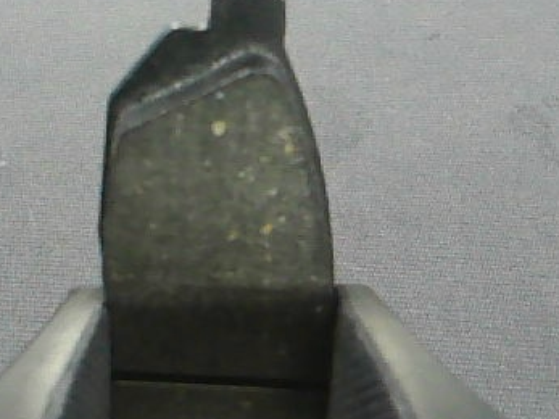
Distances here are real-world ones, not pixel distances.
Measure the spot at pixel x=79, y=5 to the spot at pixel x=545, y=174, straight line.
Best guess: 29.5 centimetres.
Tell me the distance between the camera and the spot at pixel x=44, y=363.
The camera is 9.4 centimetres from the spot at pixel x=44, y=363.
In this picture, how far from the camera is the spot at pixel x=79, y=5?
The depth is 49.4 centimetres.
Which object has the greater depth, the spot at pixel x=422, y=310 or the spot at pixel x=273, y=99?
The spot at pixel x=422, y=310 is the farther one.
